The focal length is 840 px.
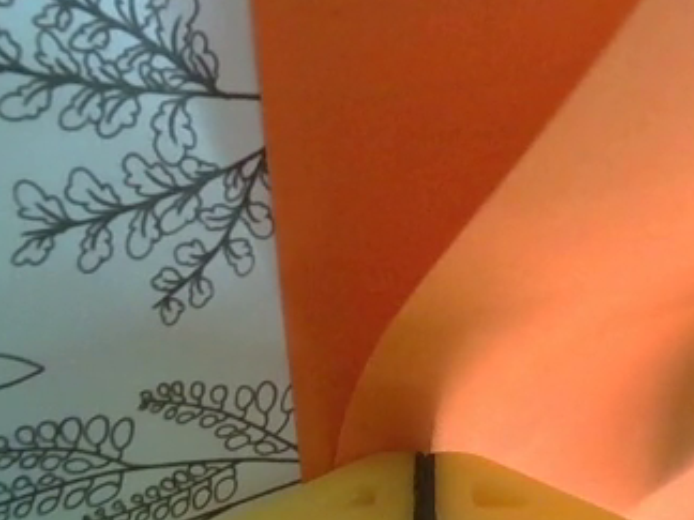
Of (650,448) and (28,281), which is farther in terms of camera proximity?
(650,448)

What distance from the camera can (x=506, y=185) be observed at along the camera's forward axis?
0.084 meters

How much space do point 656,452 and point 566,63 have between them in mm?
61

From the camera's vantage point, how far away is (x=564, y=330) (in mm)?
96

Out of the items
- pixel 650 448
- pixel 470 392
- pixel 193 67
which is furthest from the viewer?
pixel 650 448

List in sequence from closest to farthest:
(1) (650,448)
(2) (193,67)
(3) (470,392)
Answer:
(2) (193,67), (3) (470,392), (1) (650,448)

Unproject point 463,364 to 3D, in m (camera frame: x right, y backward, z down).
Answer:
(0.013, -0.092, 0.011)

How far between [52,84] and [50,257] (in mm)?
14

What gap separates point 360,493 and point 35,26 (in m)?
0.051

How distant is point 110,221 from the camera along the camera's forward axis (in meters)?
0.071

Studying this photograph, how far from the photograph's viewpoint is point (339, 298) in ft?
0.271

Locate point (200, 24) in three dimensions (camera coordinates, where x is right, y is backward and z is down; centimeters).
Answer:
(-1.2, -6.8, -1.9)

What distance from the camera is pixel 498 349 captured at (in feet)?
0.304

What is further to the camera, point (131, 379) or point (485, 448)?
point (485, 448)

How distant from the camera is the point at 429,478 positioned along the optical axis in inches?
3.32

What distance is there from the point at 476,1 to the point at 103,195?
0.037m

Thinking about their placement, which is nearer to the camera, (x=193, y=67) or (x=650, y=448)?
(x=193, y=67)

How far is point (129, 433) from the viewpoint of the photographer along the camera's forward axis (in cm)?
7.9

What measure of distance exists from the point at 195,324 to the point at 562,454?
5.3 centimetres

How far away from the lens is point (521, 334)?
0.093 meters

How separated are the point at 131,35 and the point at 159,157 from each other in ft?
0.034

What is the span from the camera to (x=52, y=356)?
2.88 inches

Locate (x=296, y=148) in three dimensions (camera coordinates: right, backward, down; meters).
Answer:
(-0.004, -0.075, -0.010)
